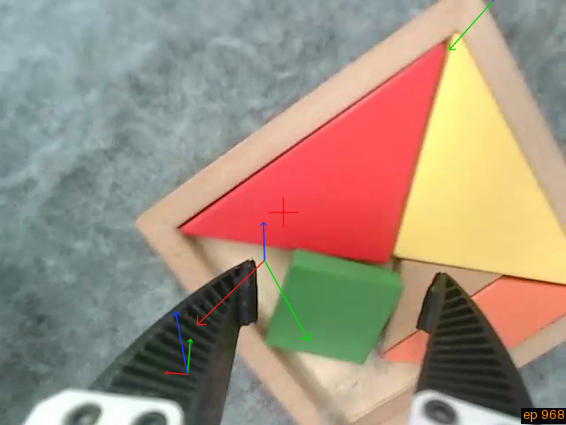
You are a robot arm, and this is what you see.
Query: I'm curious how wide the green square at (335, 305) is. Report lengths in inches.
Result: 1.4
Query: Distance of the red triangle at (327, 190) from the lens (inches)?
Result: 5.0
